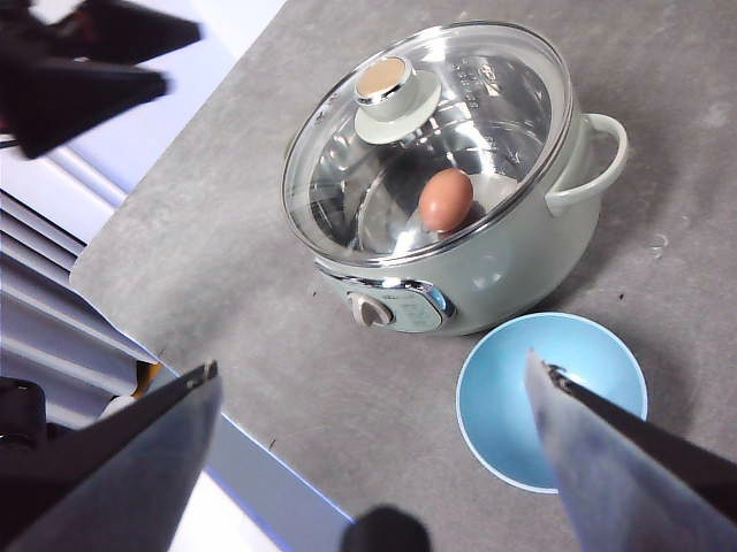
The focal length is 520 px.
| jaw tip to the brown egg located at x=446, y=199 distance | 301 millimetres |
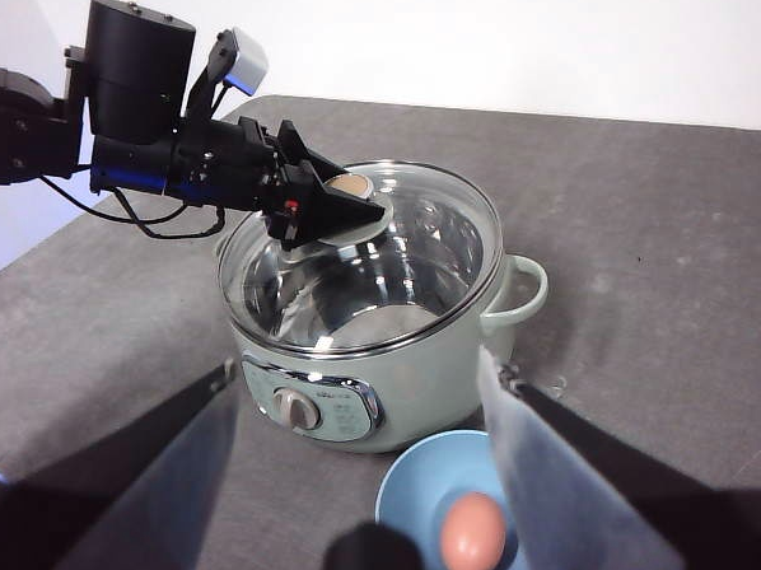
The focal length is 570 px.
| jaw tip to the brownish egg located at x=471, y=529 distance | 292 millimetres |
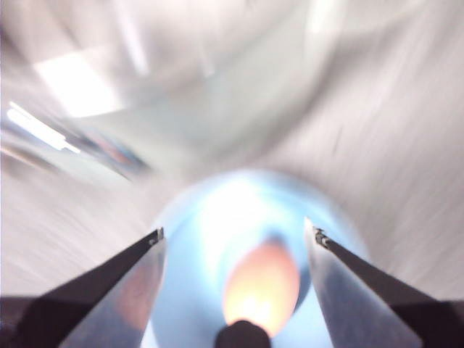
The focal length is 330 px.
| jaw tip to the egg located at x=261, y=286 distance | 58 millimetres |
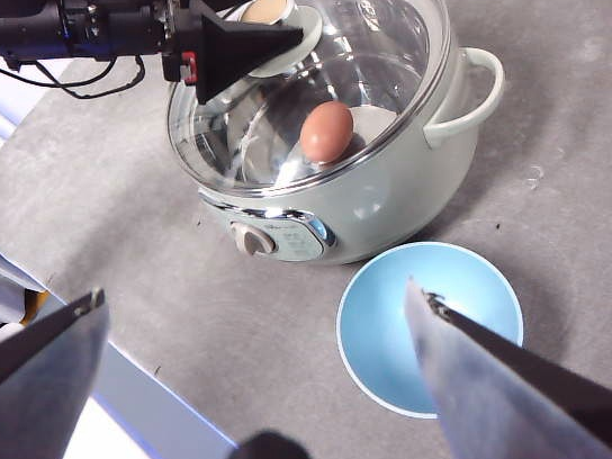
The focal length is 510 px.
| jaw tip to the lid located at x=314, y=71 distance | 370 millimetres |
